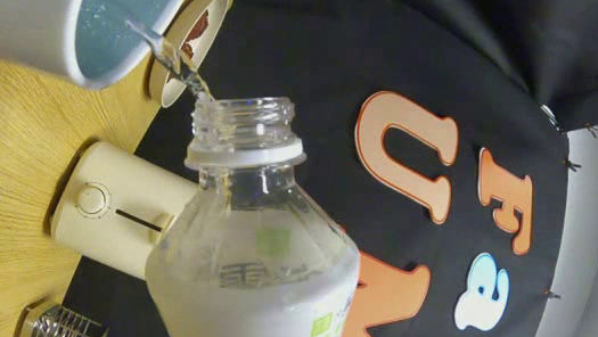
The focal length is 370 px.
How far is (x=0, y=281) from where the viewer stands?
0.230 meters

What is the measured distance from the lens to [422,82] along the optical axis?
2.959 ft

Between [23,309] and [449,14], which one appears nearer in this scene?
[23,309]

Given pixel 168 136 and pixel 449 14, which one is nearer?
pixel 168 136

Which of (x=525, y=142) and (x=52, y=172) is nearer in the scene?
(x=52, y=172)

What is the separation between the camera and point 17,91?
0.179 m

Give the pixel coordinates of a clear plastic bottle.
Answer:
(256, 288)

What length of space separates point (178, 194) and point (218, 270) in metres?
0.266

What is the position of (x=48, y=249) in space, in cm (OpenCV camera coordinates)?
(-26.2, 9.4, 32.0)

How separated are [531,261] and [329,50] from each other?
0.934m

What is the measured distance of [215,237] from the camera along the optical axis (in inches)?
3.30

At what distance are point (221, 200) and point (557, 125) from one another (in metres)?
1.684

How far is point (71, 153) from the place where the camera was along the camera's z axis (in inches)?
11.68

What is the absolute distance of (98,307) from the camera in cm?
48.5

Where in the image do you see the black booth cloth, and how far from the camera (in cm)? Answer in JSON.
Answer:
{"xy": [437, 60], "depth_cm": 95.9}

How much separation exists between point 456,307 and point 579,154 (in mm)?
1226

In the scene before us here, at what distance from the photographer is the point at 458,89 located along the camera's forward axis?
3.183 feet

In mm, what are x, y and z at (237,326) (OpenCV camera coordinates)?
(-13, 39, 74)

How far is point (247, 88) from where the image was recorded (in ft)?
2.259
